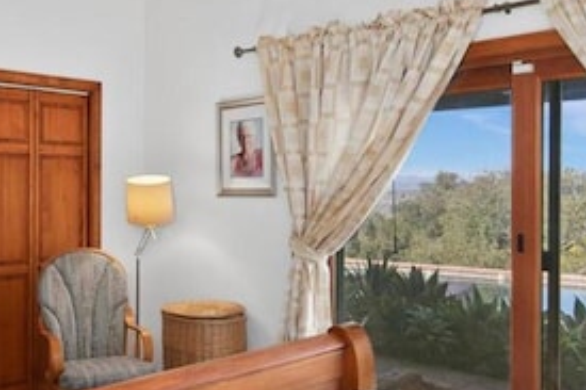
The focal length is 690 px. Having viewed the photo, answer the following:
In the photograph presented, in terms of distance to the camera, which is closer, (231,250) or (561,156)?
(561,156)

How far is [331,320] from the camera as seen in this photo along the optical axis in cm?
365

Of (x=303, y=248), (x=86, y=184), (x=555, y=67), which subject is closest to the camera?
(x=555, y=67)

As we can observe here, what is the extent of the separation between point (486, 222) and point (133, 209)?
2010mm

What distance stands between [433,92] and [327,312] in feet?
4.04

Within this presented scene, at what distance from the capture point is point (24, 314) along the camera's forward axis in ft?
13.2

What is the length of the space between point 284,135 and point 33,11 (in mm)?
1699

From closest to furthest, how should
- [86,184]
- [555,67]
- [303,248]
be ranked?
[555,67], [303,248], [86,184]

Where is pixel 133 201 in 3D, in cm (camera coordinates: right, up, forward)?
(-97, -4, 405)

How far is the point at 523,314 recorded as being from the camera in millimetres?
3035

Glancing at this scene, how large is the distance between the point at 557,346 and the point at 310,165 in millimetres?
1396

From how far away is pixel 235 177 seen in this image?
406cm

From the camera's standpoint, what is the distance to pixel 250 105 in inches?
156

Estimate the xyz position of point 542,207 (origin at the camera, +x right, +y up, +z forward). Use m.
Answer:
(1.04, -0.05, 3.01)

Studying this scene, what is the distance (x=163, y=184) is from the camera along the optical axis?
405cm

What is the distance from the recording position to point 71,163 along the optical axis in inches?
167

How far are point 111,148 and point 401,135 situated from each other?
2.05m

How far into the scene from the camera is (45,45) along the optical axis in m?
4.02

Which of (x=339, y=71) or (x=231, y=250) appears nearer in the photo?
(x=339, y=71)

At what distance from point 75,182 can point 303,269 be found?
5.45 feet

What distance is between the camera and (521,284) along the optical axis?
3.04 m

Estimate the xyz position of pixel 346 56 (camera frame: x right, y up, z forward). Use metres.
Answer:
(0.25, 0.69, 3.45)
